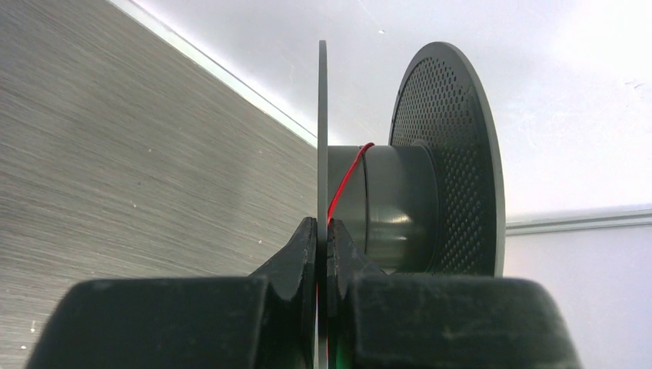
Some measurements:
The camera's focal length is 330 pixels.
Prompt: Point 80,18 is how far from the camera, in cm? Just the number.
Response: 38.8

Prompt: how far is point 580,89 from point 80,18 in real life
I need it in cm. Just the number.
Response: 66.2

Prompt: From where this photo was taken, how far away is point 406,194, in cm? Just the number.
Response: 17.6

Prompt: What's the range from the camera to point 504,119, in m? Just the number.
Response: 0.547

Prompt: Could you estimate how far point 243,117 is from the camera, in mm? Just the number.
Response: 535

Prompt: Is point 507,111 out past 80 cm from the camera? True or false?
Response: False

